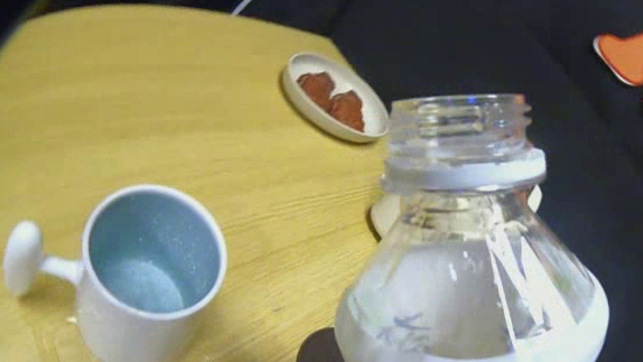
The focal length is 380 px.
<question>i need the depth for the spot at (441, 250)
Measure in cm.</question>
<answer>6.8 cm</answer>
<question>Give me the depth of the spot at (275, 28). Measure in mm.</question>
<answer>756 mm</answer>
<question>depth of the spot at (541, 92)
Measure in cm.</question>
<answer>57.1 cm</answer>
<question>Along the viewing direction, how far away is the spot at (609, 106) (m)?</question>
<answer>0.490 m</answer>
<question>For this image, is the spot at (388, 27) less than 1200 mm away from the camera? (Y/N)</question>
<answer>Y</answer>
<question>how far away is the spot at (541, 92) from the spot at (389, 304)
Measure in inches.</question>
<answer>25.4 in</answer>
